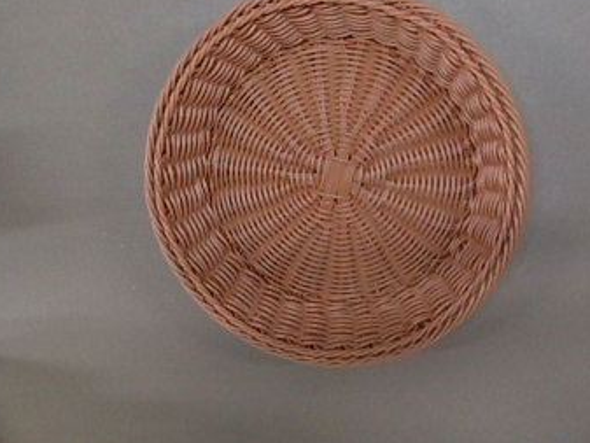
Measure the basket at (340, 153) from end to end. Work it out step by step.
True size ~ 28.9 cm
Opposite edges: (201, 36), (473, 309)
Size in the image = sqrt((473 - 201)**2 + (309 - 36)**2) = 385 px
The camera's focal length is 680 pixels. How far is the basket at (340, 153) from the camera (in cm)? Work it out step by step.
Depth = focal length * true size / size in the image = 680 * 28.9 / 385 = 51.0 cm
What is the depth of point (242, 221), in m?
0.57
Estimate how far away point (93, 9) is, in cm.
54.9
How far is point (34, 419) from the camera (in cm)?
63.0
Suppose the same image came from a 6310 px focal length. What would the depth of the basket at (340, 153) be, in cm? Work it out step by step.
Depth = focal length * true size / size in the image = 6310 * 28.9 / 385 = 473.7 cm
